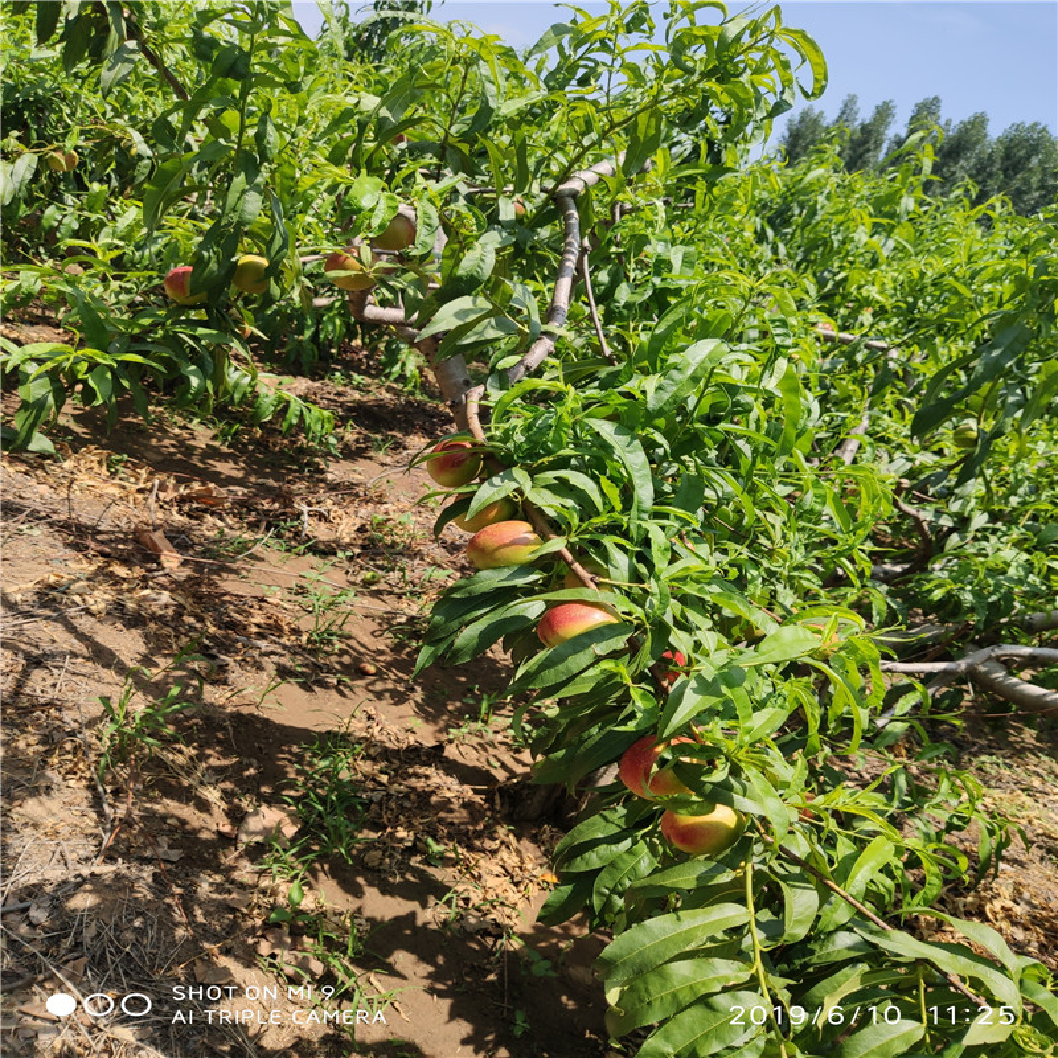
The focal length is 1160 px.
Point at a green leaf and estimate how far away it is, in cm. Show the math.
Position in the image: (947, 960)
Endpoints: (860, 926), (1017, 989)
Span in pixels = sqrt((1017 - 860)**2 + (989 - 926)**2) = 169 px
Actual span ~ 11.1 cm
Distance = focal length * actual span / span in pixels = 1160 * 11.1 / 169 = 76.2 cm
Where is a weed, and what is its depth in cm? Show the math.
Position in the image: (322, 807)
Endpoints: (298, 880), (345, 734)
Span in pixels = sqrt((345 - 298)**2 + (880 - 734)**2) = 153 px
Actual span ~ 19.5 cm
Distance = focal length * actual span / span in pixels = 1160 * 19.5 / 153 = 147.8 cm
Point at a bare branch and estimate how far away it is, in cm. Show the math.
Position in the image: (862, 909)
Endpoints: (759, 829), (987, 1007)
Span in pixels = sqrt((987 - 759)**2 + (1007 - 829)**2) = 289 px
Actual span ~ 20.2 cm
Distance = focal length * actual span / span in pixels = 1160 * 20.2 / 289 = 81.1 cm
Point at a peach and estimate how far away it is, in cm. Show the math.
Position in the image: (704, 829)
Endpoints: (661, 833), (745, 825)
Span in pixels = sqrt((745 - 661)**2 + (833 - 825)**2) = 84 px
Actual span ~ 6.1 cm
Distance = focal length * actual span / span in pixels = 1160 * 6.1 / 84 = 84.2 cm
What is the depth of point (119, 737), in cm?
135.3
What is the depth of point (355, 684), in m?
1.770
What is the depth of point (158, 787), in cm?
135.4
